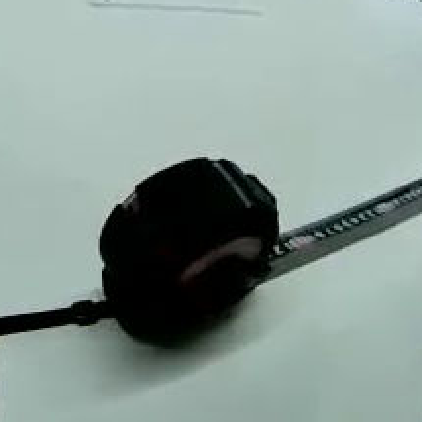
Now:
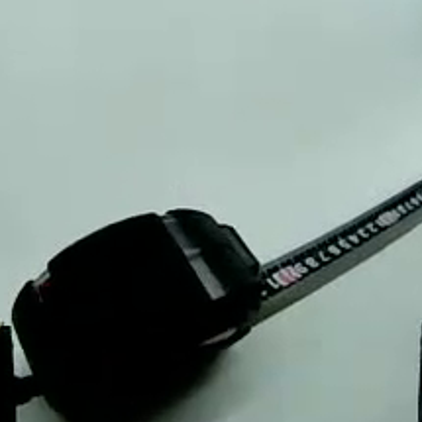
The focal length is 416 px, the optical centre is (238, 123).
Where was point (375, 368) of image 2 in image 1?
[377, 317]
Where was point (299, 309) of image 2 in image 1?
[310, 268]
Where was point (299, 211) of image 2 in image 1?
[309, 198]
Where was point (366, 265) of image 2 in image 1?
[367, 242]
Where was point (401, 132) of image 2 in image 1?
[399, 145]
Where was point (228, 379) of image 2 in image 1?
[254, 316]
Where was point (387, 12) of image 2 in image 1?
[391, 50]
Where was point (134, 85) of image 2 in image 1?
[173, 105]
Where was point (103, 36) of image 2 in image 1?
[145, 69]
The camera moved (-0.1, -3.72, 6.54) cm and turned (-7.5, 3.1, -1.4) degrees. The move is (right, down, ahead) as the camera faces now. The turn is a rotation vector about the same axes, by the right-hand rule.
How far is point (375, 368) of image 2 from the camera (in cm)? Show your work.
Match in image 1: (377, 317)
Lens distortion: too large to triangulate
Depth by eye ≈ 18.5 cm
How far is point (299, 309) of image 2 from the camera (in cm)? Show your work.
Match in image 1: (310, 268)
Lens distortion: too large to triangulate
Depth by eye ≈ 20.2 cm
